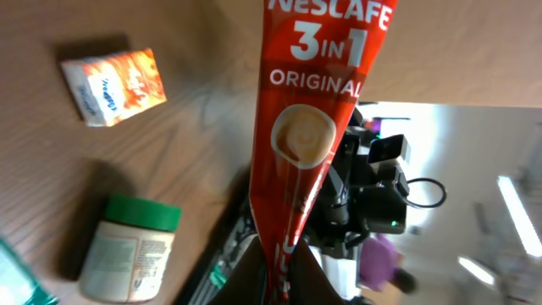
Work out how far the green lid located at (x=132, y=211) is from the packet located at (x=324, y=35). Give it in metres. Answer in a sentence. Between the green lid located at (x=132, y=211) and the packet located at (x=324, y=35), the distance is 0.222m.
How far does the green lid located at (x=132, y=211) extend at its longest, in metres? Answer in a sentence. Lengthwise, the green lid located at (x=132, y=211) comes in at around 0.062m.
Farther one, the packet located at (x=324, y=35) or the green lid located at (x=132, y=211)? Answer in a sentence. Of the packet located at (x=324, y=35) and the green lid located at (x=132, y=211), the one with the larger depth is the green lid.
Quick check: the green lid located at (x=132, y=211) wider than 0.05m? Nope
